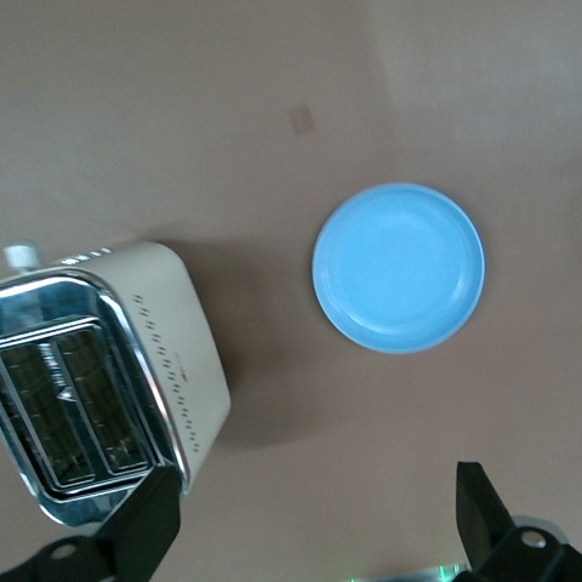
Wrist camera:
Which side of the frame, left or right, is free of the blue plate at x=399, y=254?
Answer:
Left
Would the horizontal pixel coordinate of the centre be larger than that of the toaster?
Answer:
Yes
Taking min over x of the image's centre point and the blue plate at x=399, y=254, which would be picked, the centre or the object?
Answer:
The centre
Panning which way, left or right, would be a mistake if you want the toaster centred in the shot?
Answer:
Right
